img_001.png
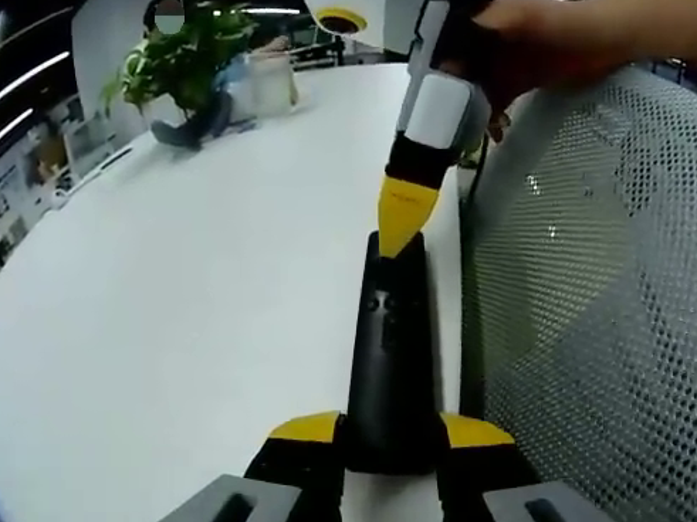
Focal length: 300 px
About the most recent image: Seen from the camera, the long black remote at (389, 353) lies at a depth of 127 mm.
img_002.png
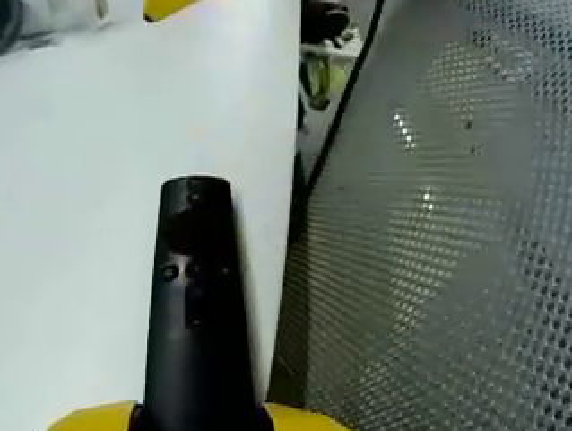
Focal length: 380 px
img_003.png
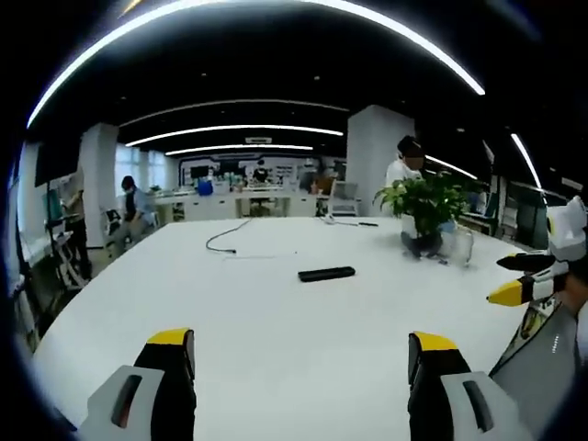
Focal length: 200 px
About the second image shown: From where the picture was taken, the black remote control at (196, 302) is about 122 mm away.
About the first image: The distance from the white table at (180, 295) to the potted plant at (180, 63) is 524 mm.
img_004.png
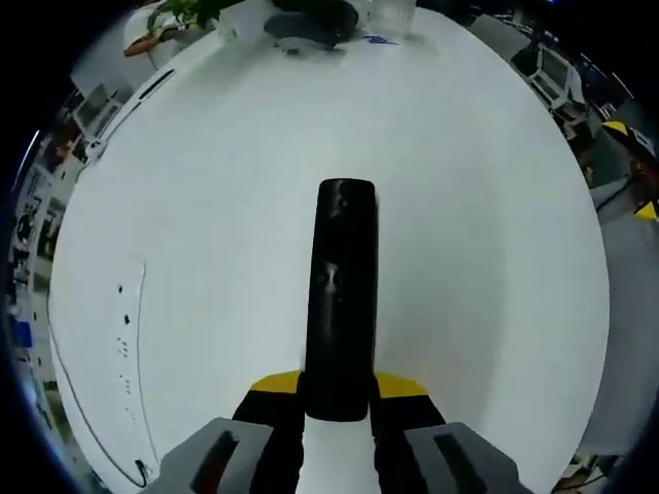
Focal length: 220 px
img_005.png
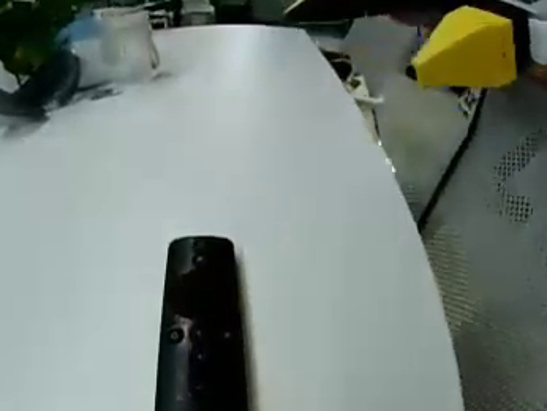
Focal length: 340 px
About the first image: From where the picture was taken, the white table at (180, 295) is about 209 mm away.
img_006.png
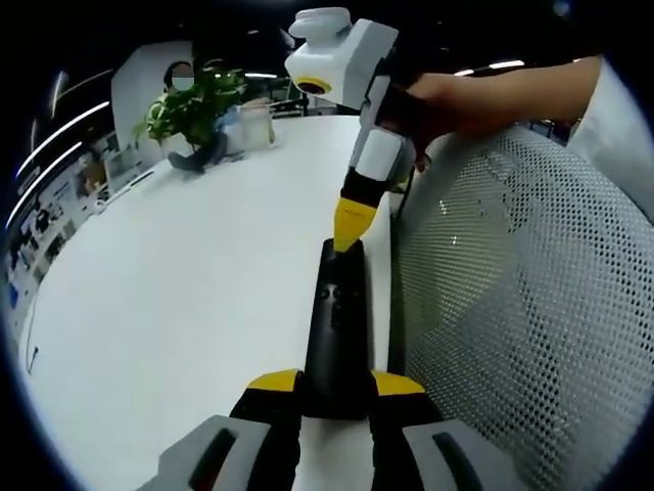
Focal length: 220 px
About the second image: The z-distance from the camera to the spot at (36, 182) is 207 mm.
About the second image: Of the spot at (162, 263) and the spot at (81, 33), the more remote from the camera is the spot at (81, 33).
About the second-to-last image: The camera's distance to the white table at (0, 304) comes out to 153 mm.
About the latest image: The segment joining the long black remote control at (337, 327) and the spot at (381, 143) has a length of 109 mm.
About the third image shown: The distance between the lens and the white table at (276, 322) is 319 mm.
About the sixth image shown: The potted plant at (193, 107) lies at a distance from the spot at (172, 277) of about 513 mm.
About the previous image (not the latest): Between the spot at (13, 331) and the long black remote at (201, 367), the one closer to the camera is the long black remote at (201, 367).
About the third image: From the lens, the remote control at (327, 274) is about 472 mm away.
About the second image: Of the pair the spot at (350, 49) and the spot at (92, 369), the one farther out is the spot at (350, 49).
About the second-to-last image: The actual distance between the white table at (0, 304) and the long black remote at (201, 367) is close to 151 mm.
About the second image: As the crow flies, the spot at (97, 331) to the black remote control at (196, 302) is 57 mm.
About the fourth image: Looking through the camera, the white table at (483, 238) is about 155 mm away.
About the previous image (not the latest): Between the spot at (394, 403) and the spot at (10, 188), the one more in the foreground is the spot at (394, 403).
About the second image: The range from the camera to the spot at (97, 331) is 142 mm.
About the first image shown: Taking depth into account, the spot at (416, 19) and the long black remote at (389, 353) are 152 mm apart.
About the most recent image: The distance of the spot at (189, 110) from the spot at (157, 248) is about 442 mm.
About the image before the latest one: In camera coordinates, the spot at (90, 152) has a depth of 303 mm.
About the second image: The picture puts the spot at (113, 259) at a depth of 172 mm.
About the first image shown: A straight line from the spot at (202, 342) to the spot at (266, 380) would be 57 mm long.
